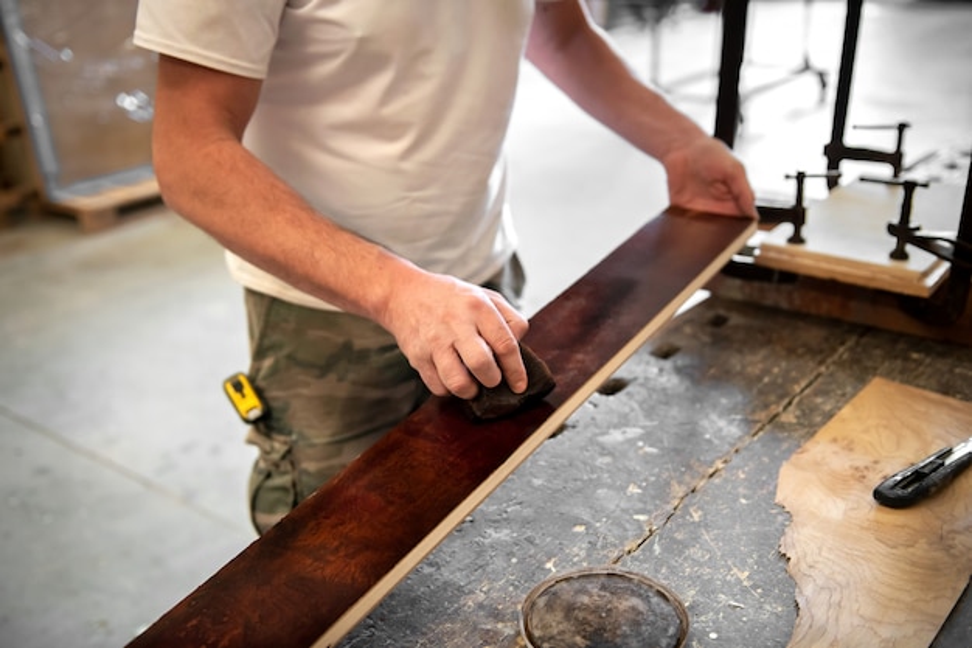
### camera to the wooden slab on bench at 865,238 distance pls
(Unit: m) Round it. Number only.
2.4

